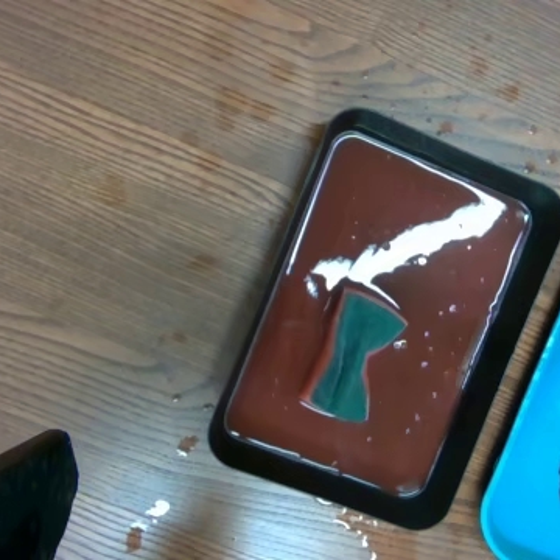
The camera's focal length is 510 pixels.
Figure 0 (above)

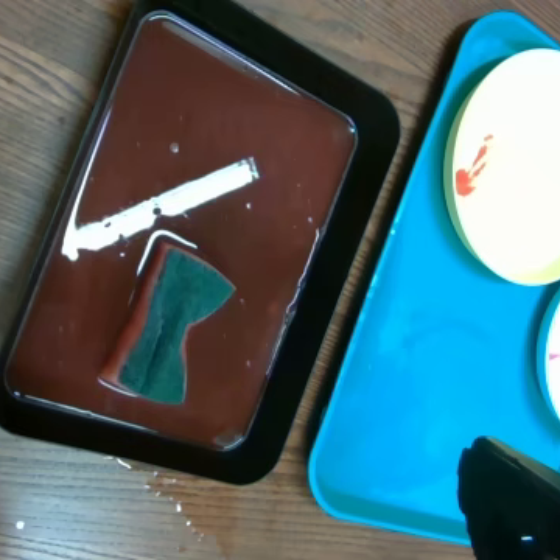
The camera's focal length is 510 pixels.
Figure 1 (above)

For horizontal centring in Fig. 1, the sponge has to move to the right.
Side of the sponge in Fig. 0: right.
